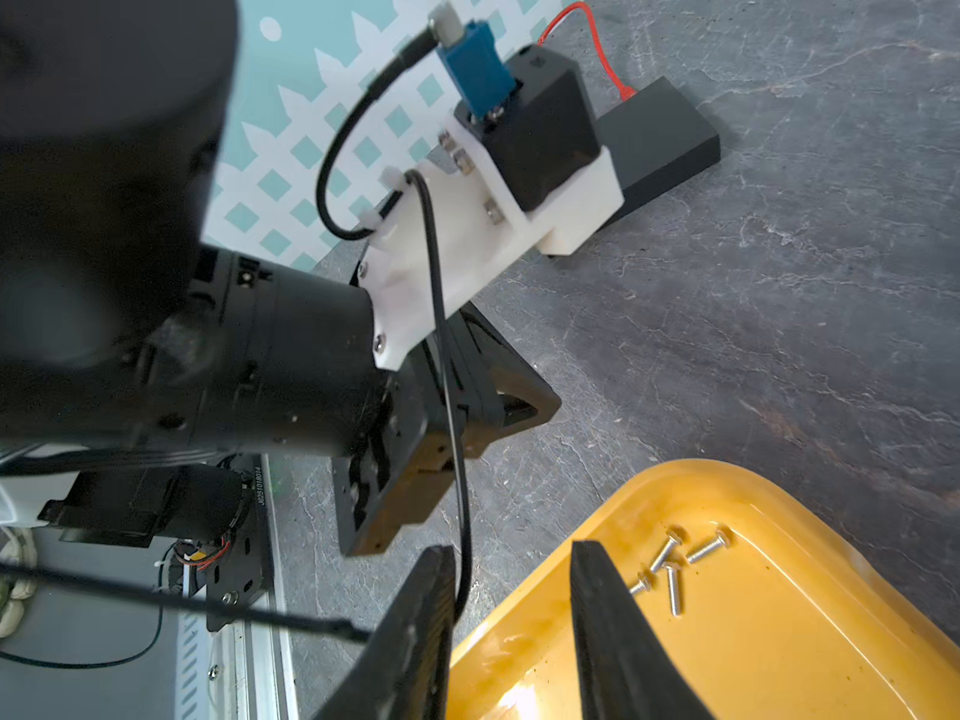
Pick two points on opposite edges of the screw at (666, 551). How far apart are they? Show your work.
Actual span ≈ 2.3 cm
Edge pixels: (656, 572), (676, 533)
Span in the image = √((676 − 656)² + (572 − 533)²) = 44 px
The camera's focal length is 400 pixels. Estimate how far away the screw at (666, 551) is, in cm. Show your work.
Distance from the camera = focal length × actual span / span in the image = 400 × 2.3 / 44 = 20.9 cm
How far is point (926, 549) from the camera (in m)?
0.186
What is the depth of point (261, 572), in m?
0.351
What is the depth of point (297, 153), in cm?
52.7
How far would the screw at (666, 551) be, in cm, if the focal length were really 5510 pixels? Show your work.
Distance from the camera = focal length × actual span / span in the image = 5510 × 2.3 / 44 = 288.0 cm
